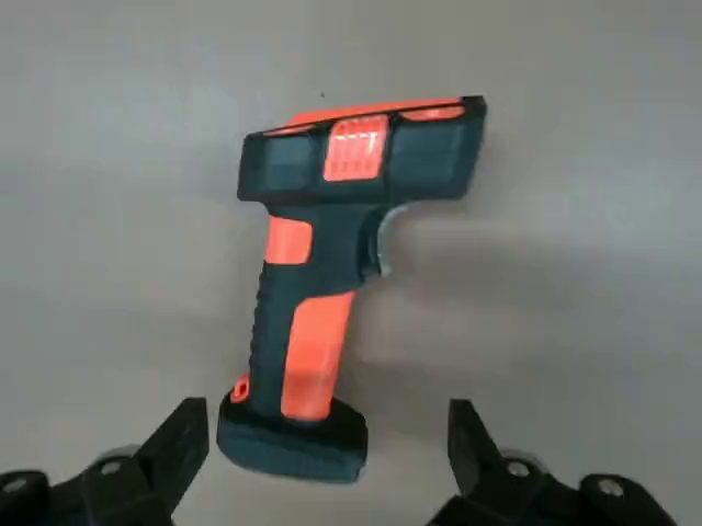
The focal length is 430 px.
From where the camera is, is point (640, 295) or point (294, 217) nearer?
point (294, 217)

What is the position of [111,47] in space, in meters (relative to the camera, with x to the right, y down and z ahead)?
(-0.123, -0.113, 0.215)

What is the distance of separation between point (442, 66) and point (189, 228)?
0.156 metres

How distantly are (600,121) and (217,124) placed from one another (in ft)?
0.644

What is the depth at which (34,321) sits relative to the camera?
9.32 inches

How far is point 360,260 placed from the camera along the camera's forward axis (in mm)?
175

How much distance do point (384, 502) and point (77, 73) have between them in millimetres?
288

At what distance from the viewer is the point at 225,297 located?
23.3cm

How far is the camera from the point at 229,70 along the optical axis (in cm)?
21.6

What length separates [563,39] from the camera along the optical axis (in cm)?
21.0

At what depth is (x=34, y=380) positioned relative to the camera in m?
0.242

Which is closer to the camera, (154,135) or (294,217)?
(294,217)

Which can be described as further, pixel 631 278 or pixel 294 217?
pixel 631 278

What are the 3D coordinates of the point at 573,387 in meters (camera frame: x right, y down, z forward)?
(0.123, 0.066, 0.236)

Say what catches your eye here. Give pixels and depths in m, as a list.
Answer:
- scanner (318, 274): 0.178 m

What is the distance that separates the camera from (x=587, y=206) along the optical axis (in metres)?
0.221

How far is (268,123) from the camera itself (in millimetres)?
219

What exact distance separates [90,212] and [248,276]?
0.092m
